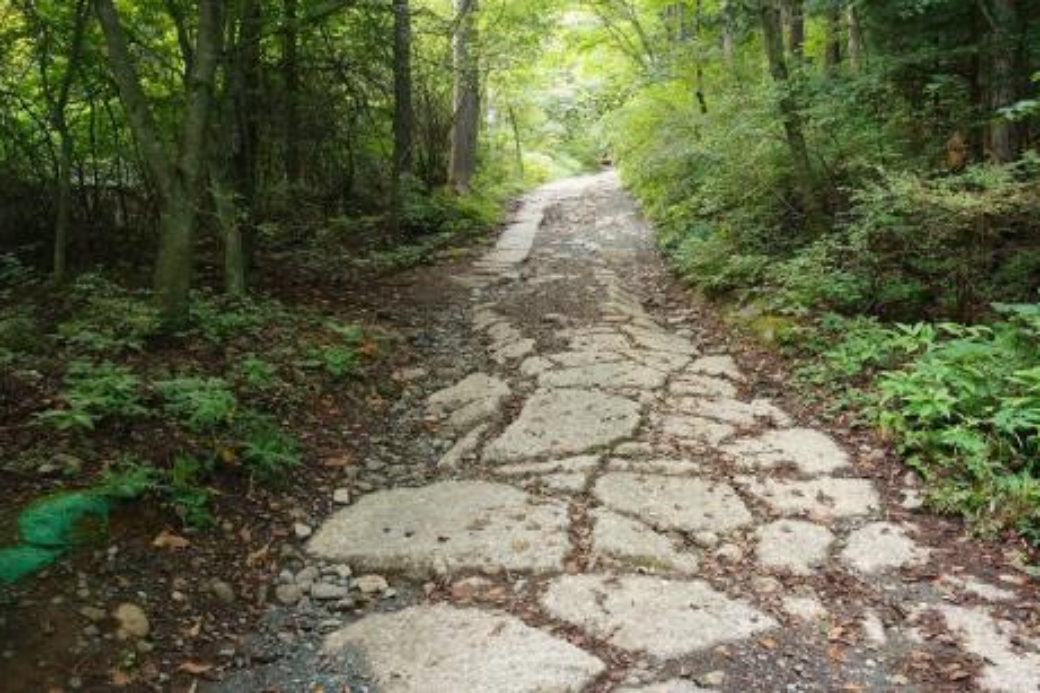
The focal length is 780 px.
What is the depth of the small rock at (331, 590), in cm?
321.3
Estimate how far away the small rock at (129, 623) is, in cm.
275.8
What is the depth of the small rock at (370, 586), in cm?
325.4
